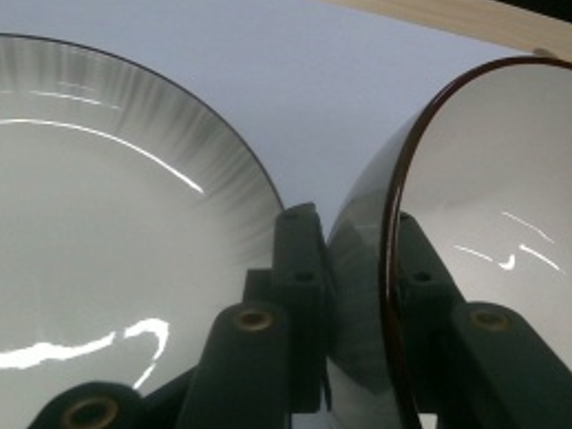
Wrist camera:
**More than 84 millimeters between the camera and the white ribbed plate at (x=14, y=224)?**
yes

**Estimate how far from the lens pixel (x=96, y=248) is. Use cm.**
19.1 centimeters

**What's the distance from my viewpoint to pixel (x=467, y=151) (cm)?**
15.9 centimeters

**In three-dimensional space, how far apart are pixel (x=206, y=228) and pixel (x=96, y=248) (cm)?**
4.4 centimeters

